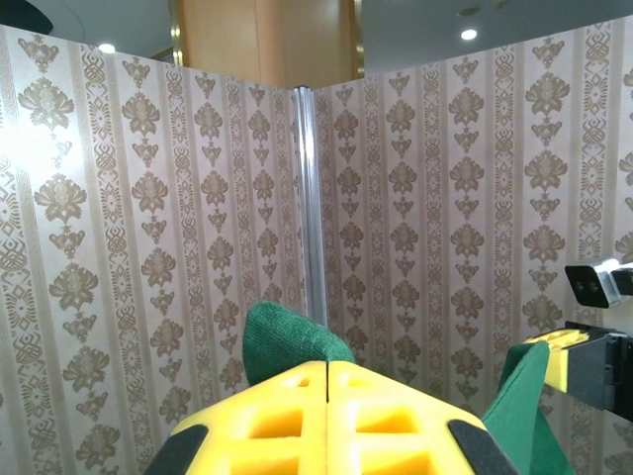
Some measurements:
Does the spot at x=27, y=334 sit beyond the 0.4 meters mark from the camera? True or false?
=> true
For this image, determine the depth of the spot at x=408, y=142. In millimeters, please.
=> 848 millimeters
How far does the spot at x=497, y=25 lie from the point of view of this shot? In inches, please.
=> 112.3 inches
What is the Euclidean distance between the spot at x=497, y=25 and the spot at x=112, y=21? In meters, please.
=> 2.851 meters
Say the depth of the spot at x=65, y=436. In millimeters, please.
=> 589 millimeters
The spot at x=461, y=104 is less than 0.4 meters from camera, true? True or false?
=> false
